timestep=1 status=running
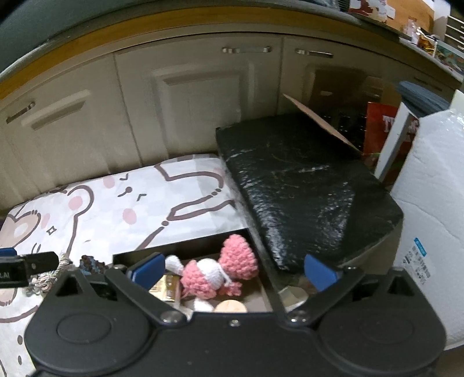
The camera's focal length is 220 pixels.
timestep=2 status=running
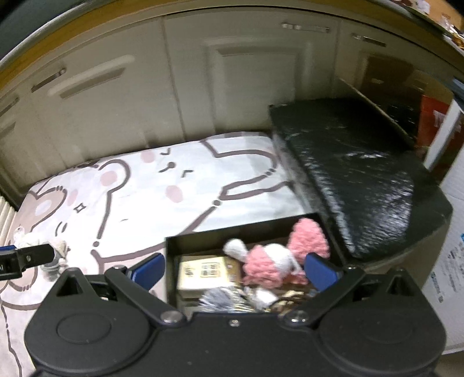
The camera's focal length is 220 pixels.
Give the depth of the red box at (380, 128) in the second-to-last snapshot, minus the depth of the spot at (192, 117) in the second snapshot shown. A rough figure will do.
-87 millimetres.
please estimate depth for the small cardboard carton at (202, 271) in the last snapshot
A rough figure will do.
248 millimetres.
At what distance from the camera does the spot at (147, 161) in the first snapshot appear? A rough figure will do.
498 millimetres.
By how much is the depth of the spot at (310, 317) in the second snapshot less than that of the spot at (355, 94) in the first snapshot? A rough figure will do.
428 millimetres.
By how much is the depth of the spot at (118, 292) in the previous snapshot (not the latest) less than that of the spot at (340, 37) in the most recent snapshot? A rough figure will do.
250 millimetres.
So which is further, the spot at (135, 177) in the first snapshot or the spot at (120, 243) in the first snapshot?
The spot at (135, 177) in the first snapshot.
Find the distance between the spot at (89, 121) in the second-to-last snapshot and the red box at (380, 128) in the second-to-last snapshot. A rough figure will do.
619 millimetres.
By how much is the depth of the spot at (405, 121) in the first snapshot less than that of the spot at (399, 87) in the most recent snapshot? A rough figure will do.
114 millimetres.
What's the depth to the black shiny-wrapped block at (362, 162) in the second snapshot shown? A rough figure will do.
292 millimetres.
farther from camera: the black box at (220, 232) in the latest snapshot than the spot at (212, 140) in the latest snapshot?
No.
